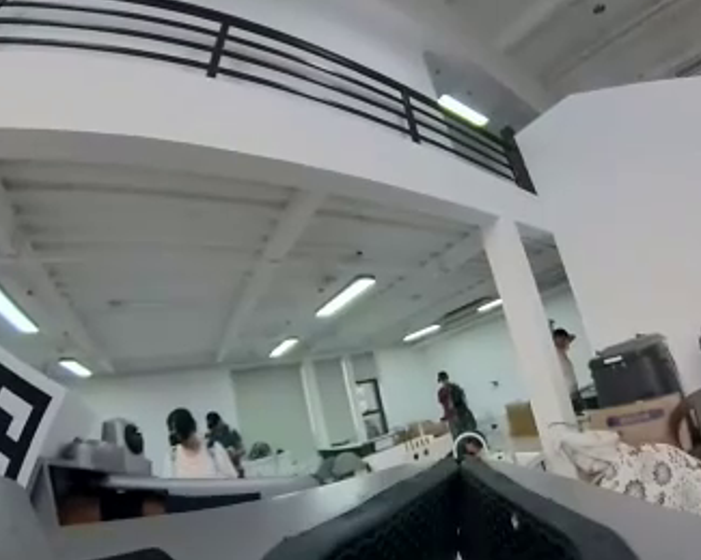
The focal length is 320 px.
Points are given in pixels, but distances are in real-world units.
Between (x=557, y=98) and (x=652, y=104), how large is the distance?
13.154 feet

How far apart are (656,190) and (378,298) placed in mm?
3515

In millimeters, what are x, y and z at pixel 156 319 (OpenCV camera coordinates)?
(-2242, 418, 3723)

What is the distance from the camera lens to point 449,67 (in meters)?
4.749

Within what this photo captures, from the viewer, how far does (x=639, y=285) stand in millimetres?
1990

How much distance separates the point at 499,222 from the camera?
7.737ft

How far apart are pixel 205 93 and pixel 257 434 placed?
5476 millimetres

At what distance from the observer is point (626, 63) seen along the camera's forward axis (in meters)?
4.066

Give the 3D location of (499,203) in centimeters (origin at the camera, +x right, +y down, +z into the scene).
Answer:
(116.3, -64.1, 240.6)

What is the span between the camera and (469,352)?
6029mm

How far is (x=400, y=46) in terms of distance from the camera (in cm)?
318.9

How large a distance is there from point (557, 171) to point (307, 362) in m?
5.235

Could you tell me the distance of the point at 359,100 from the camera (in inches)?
88.79

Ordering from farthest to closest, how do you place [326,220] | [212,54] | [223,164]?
1. [326,220]
2. [212,54]
3. [223,164]

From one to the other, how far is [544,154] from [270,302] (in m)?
3.461

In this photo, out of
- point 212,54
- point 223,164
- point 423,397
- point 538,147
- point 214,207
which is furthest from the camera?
point 423,397

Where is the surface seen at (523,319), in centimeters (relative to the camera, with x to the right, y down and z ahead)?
(122.7, 28.4, 210.5)

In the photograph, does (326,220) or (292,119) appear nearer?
(292,119)

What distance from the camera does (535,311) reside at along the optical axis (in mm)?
2109

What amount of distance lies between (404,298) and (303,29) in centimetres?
346.6

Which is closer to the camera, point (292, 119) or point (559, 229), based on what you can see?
point (292, 119)

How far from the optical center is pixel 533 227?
8.543ft
